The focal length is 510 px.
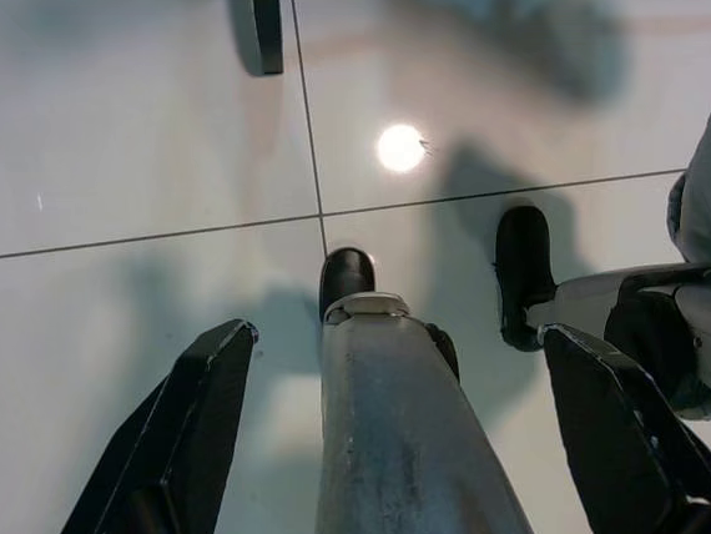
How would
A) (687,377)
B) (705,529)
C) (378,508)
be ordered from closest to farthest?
1. (705,529)
2. (378,508)
3. (687,377)

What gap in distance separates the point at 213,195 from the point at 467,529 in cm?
53.3

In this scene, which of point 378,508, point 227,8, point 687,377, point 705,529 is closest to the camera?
point 705,529

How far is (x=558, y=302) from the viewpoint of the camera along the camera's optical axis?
473 mm

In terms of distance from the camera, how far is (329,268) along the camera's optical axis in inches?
24.05

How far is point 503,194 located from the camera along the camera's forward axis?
0.633m

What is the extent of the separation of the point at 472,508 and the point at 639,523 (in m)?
0.066

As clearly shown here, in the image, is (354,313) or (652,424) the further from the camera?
(354,313)

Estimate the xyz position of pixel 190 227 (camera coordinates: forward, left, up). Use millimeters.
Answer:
(599, 196, 47)

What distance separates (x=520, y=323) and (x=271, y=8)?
0.440 metres

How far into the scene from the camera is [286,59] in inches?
23.20

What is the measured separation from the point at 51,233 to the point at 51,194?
1.80 inches

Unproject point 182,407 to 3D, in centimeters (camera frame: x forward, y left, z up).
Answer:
(7.9, 2.7, -2.2)

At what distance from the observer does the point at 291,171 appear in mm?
605

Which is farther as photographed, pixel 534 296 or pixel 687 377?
pixel 534 296

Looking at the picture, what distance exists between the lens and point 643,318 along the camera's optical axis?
1.021ft

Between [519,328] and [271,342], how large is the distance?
30.5 centimetres

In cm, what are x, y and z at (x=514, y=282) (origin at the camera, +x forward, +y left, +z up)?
(60.9, -19.3, -1.9)

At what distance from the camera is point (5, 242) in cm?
58.0

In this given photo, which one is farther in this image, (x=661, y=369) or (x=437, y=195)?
(x=437, y=195)

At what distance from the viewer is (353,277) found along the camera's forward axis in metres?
0.608

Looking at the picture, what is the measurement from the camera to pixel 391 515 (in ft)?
0.425

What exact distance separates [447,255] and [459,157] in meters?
0.122
